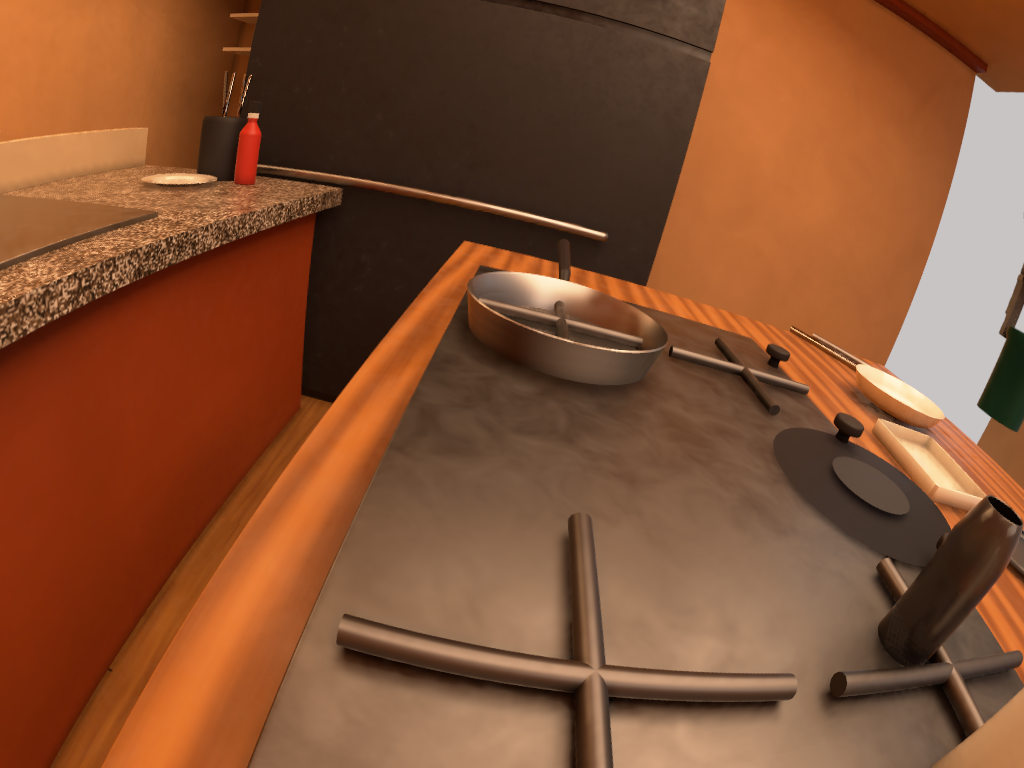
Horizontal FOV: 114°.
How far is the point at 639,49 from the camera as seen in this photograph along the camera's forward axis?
1459mm

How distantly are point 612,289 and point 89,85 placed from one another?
2.081 metres

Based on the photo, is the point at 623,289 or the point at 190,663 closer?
the point at 190,663

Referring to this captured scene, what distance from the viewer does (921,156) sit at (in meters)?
2.123

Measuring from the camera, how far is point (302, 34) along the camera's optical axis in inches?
57.74

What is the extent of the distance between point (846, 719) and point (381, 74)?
1.959 m

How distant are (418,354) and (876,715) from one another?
57.8 cm

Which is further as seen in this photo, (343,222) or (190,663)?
(343,222)

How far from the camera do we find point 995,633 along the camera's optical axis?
332 millimetres

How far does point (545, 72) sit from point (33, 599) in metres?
1.992

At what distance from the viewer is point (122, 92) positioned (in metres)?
1.458

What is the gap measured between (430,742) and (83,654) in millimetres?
1149

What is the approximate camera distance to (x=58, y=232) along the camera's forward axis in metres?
0.679

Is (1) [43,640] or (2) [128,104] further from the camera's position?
(2) [128,104]

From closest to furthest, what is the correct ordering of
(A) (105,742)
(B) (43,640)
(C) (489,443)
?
(C) (489,443) → (B) (43,640) → (A) (105,742)

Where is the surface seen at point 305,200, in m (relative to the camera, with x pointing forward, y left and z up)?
(1.393, 0.621, 0.552)

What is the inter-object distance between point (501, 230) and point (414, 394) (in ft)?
4.725

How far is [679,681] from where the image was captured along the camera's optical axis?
0.214 meters

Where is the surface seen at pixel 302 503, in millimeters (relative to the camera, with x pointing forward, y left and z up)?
(346, 153, -87)

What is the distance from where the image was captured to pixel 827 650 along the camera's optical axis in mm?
261

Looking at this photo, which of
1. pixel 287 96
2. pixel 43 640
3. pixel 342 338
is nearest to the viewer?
pixel 43 640

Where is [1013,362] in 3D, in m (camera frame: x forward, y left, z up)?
(0.512, -0.758, 0.032)

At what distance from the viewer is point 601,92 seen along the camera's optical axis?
5.045ft
